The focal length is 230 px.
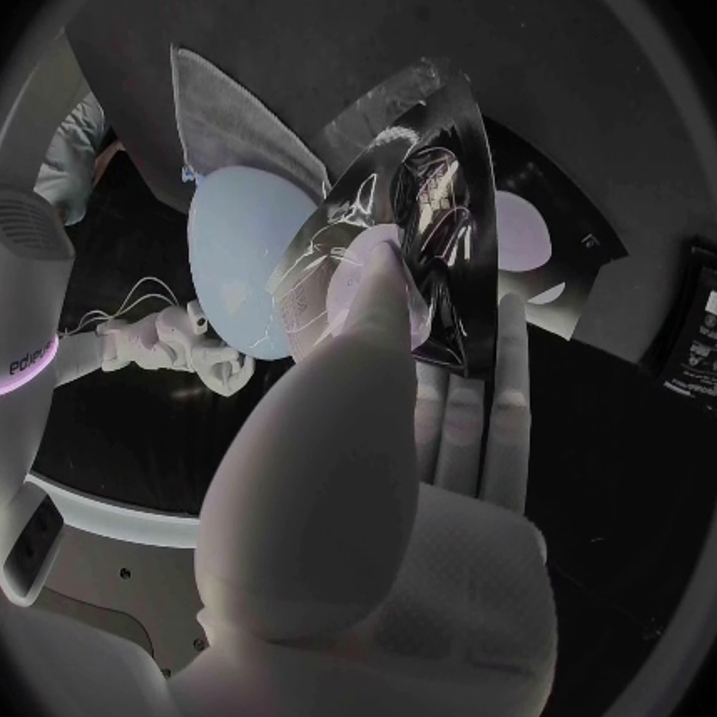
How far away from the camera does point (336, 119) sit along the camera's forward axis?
13.7 cm

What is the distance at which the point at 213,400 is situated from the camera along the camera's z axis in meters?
1.247

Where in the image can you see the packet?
(420, 209)

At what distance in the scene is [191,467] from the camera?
1.253 metres

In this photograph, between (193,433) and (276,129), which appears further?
(193,433)

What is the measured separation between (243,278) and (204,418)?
1.404 m

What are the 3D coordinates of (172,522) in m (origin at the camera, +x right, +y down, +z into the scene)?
(-1.345, 0.962, 1.155)

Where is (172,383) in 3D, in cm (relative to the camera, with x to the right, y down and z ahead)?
(-109.2, 11.6, 107.1)

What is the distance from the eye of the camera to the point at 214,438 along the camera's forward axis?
4.310 ft

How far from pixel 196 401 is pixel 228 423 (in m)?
0.248

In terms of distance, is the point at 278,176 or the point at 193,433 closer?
the point at 278,176

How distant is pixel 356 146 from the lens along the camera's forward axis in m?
0.155

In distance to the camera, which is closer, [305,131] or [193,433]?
[305,131]

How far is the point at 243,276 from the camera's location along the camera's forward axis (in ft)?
0.673

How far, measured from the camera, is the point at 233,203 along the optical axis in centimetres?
18.3

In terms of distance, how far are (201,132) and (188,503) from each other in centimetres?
191.5

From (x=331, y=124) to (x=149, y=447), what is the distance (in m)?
1.708

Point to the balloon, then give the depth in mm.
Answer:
(246, 261), 200 mm

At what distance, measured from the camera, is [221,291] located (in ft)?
0.687
